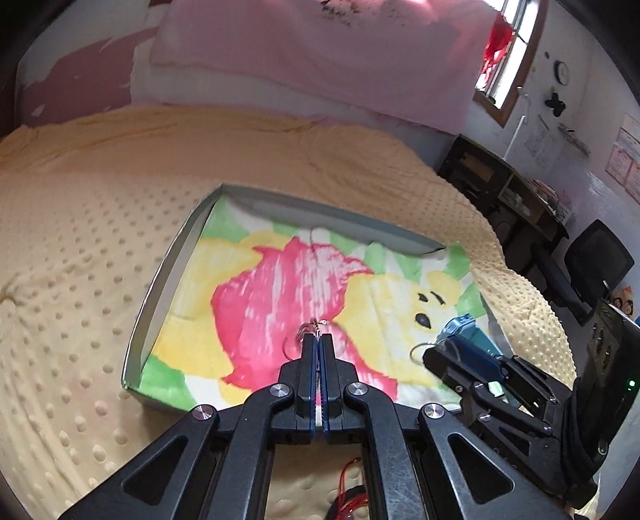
### depth of the spot at 192,330
I need it in cm. Leave out the unit.
15.9

### the depth at the spot at 191,246? I need it in cm. Leave out the unit.
20.7

### Give me the range from the camera to the spot at 281,166. I need it in cm. Leave out the unit.
54.9

### How far into the scene is the spot at 218,249, counting from the camera? I need it in cm. Leave out the unit.
22.5

### Does the spot at 494,357 or the spot at 258,107 sit farther from the camera?
spot at 258,107

### How far is the spot at 498,408 from me, looking through this camera? I need it in cm. Leave out the unit.
9.2

